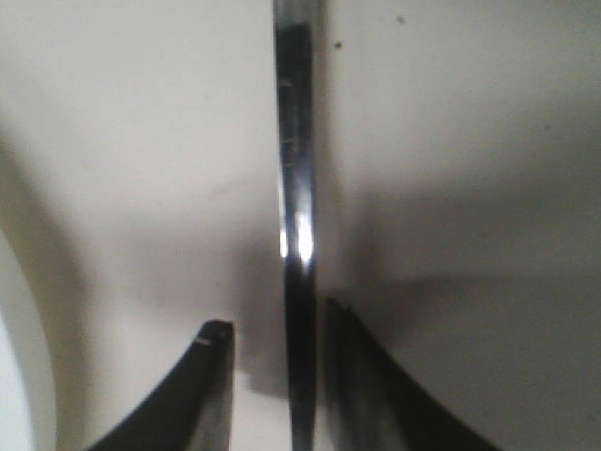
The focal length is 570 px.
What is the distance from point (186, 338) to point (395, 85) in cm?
7.5

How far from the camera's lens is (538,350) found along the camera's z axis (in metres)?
0.12

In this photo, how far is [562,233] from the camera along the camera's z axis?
111 mm

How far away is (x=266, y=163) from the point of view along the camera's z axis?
0.12 metres

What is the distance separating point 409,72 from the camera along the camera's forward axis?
0.361 feet

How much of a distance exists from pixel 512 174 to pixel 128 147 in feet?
0.27

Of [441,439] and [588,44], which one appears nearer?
[441,439]

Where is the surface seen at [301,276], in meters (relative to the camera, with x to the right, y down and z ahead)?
(0.000, 0.011, 0.124)

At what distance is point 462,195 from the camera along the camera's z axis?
114 mm

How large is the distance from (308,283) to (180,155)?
0.130 feet

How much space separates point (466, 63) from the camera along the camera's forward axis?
108 mm

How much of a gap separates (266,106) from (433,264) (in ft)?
0.15

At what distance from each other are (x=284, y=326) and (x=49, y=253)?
0.198 feet

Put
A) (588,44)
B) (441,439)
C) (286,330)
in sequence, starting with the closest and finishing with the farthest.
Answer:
(441,439) < (588,44) < (286,330)

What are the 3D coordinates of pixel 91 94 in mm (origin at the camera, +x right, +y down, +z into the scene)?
(-47, -29, 126)

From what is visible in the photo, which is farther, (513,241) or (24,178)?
(24,178)

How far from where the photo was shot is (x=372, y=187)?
11.7cm

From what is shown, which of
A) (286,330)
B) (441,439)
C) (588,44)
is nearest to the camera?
(441,439)

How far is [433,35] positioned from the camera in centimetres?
10.8

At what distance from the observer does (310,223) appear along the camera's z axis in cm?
12.1

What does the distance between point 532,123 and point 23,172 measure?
0.368 ft

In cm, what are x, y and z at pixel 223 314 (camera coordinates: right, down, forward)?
(-1.8, 2.0, 13.2)
